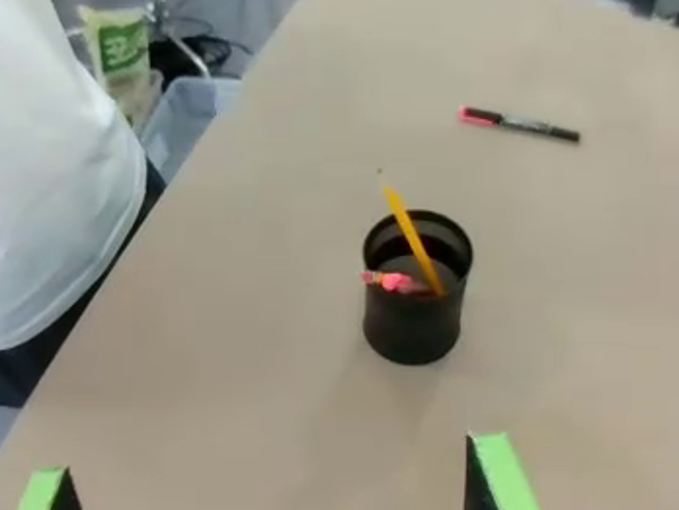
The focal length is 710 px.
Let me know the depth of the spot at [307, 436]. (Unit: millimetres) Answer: About 545 millimetres from the camera.
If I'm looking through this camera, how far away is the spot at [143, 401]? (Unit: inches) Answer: Somewhere near 22.3 inches.
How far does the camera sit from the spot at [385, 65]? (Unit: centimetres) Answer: Roughly 81.5 centimetres.
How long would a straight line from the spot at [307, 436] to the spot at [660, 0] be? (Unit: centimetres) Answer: approx 227.2 centimetres
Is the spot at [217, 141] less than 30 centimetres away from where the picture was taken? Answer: no
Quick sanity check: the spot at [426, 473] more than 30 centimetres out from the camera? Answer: yes
